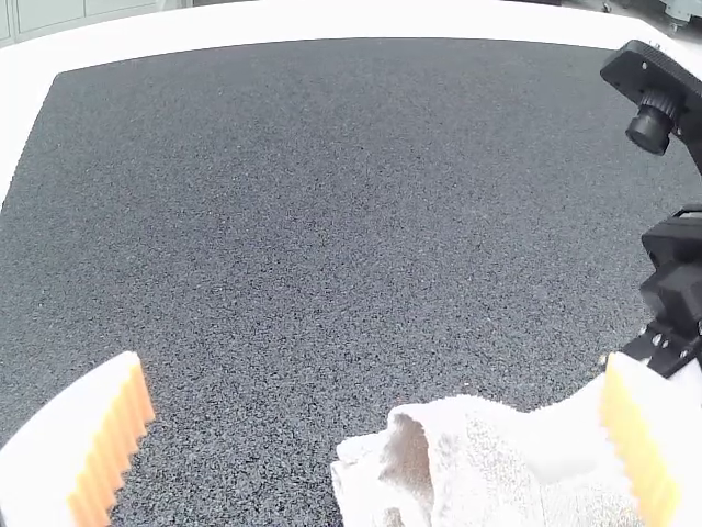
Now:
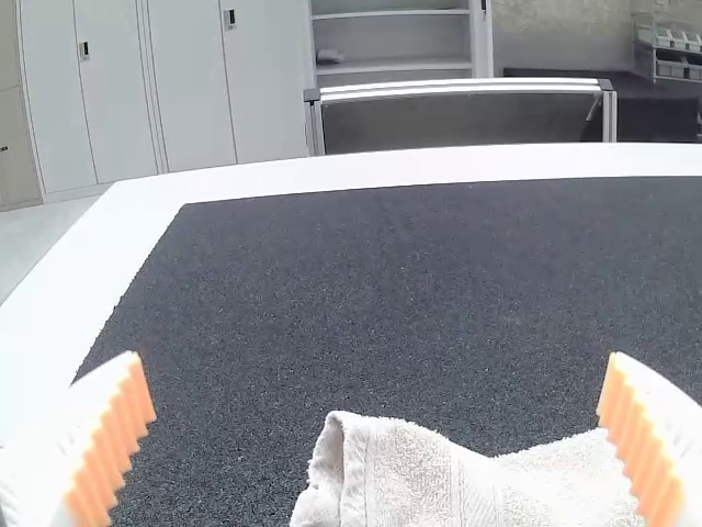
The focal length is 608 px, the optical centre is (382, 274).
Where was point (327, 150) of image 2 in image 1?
[195, 3]
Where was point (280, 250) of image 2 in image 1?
[181, 124]
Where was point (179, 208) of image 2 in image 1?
[53, 78]
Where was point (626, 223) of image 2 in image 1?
[561, 97]
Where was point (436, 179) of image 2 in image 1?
[336, 33]
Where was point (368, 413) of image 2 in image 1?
[351, 347]
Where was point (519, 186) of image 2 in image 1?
[433, 45]
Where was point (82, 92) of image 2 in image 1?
out of view
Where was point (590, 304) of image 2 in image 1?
[554, 195]
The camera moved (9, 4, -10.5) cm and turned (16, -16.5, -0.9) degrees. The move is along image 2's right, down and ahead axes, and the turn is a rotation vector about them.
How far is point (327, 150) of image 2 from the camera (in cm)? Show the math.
In image 1: (195, 3)
Lens distortion: too large to triangulate
Estimated depth ≈ 147.9 cm
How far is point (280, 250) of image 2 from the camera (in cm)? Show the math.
In image 1: (181, 124)
Lens distortion: too large to triangulate
Estimated depth ≈ 69.3 cm
